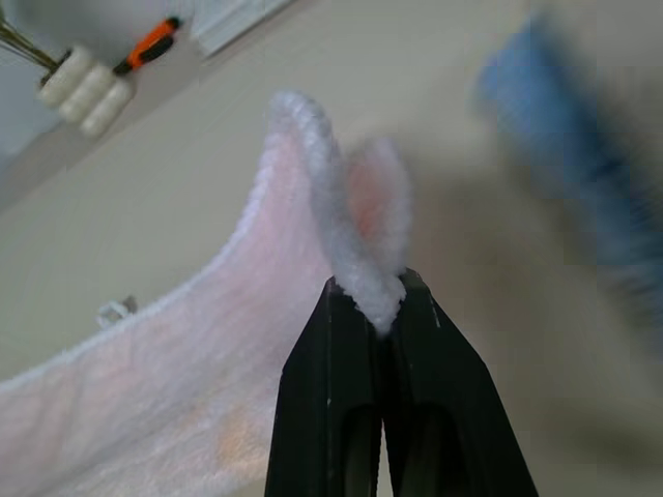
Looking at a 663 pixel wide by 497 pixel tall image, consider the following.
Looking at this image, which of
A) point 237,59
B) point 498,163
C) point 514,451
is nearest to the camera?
point 514,451

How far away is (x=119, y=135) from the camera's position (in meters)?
0.467

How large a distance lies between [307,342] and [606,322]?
0.101m

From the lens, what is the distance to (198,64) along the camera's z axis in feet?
1.367

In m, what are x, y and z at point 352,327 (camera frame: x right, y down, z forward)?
(0.004, 0.013, 0.067)

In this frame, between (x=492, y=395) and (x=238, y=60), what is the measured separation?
14.38 inches

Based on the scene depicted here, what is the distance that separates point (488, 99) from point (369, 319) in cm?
14.5

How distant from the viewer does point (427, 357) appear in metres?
0.063

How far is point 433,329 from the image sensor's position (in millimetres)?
67

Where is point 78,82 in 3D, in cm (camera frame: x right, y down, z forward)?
(-30.0, -20.0, 49.0)

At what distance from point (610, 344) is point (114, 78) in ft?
1.916

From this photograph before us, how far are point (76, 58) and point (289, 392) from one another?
570mm

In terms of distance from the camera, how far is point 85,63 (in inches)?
19.27

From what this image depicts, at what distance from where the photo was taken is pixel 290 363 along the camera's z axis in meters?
0.066

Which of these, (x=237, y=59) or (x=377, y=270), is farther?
(x=237, y=59)

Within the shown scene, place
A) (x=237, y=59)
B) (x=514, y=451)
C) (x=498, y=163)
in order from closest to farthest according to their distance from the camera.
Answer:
(x=514, y=451)
(x=498, y=163)
(x=237, y=59)

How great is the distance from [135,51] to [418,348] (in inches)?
24.64

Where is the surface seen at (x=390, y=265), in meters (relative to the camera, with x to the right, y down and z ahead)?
(0.012, 0.003, 0.076)

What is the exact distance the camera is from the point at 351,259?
0.074 m

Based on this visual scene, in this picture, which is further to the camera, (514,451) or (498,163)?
(498,163)

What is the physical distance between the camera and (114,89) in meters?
0.515

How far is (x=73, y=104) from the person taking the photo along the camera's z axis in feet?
1.627
